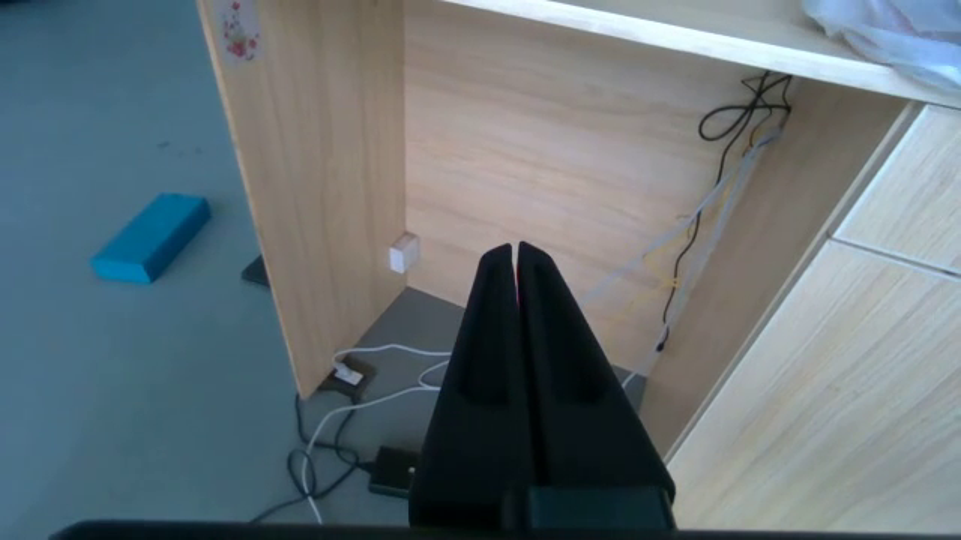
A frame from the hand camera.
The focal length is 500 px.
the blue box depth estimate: 4.7 ft.
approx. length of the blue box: 1.1 ft.
